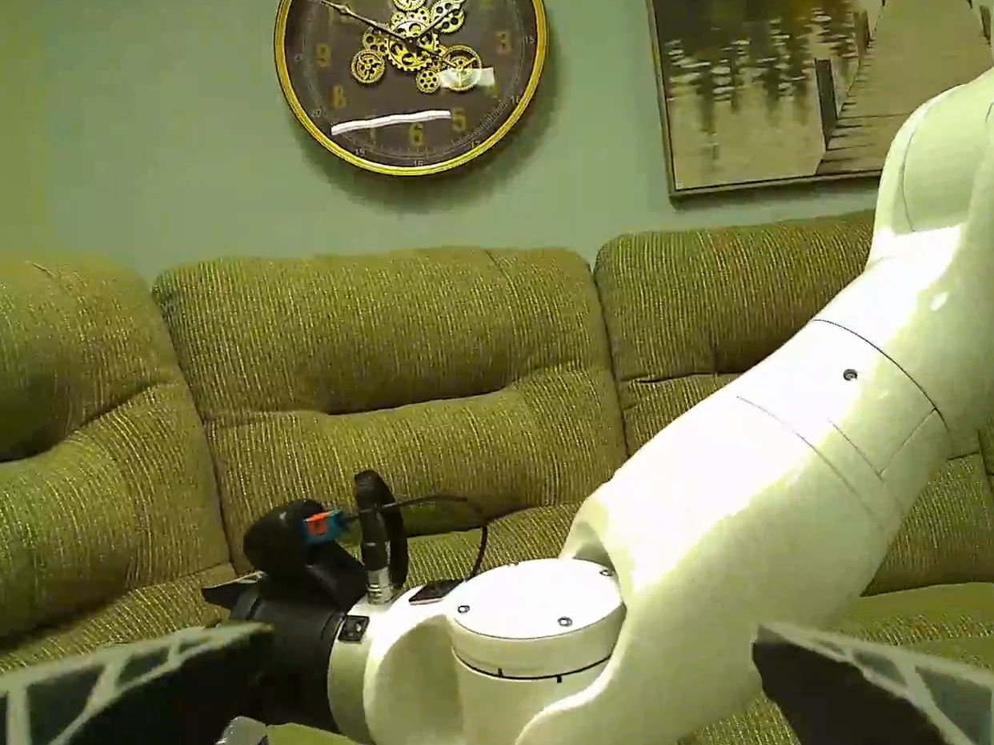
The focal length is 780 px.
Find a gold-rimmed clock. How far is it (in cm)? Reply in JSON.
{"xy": [408, 18], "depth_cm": 164.1}
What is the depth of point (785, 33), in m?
1.624
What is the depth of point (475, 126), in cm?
166.3
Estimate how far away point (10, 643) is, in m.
0.770
